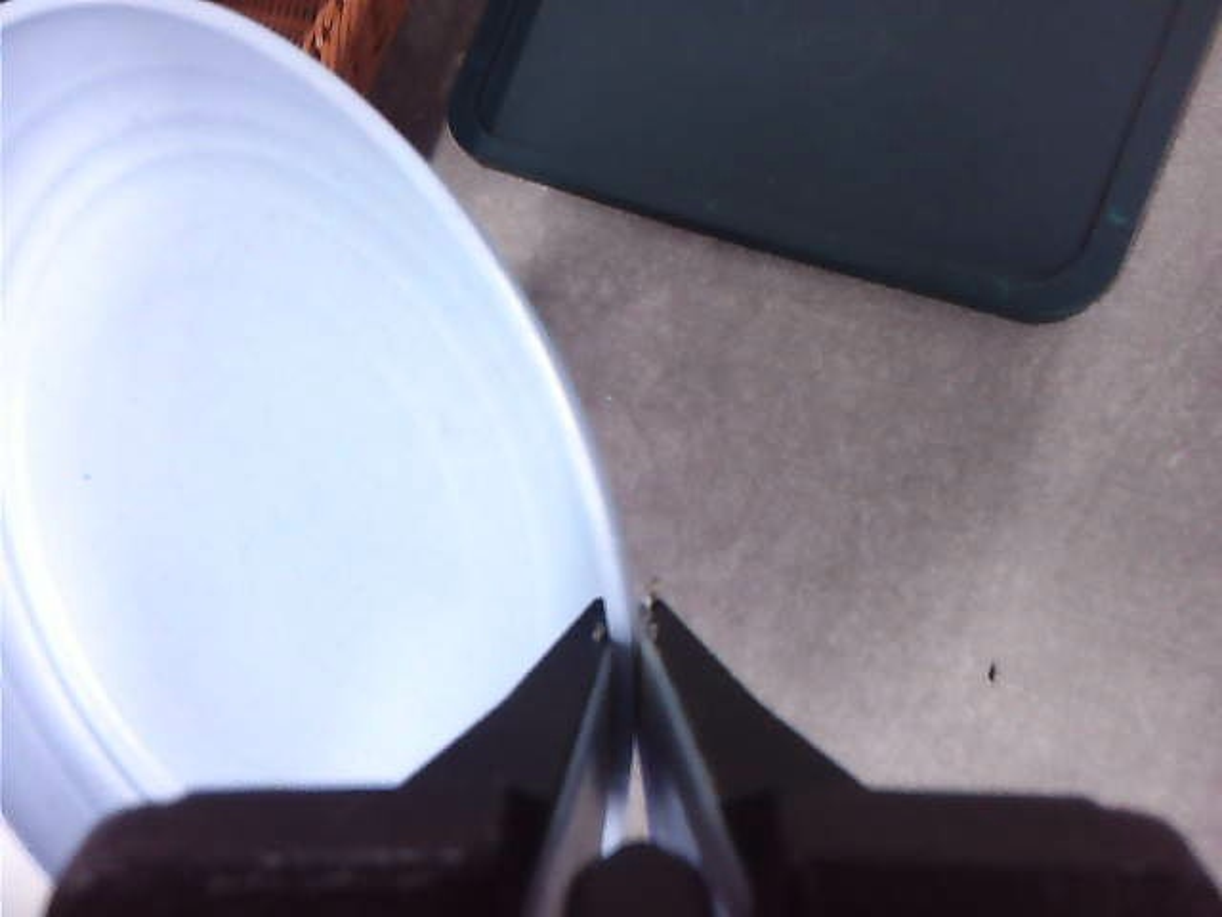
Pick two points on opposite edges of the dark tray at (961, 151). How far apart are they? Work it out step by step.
Actual size ~ 24.9 cm
Edges: (484, 160), (1159, 160)
Apparent size = 1159 - 484 = 675 px
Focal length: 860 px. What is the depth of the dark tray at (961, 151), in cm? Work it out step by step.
Depth = focal length * actual size / apparent size = 860 * 24.9 / 675 = 31.7 cm
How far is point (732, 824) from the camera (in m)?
0.072
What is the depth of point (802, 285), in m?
0.318
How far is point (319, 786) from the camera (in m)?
0.182
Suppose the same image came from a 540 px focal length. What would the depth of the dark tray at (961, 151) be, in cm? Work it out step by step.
Depth = focal length * actual size / apparent size = 540 * 24.9 / 675 = 19.9 cm
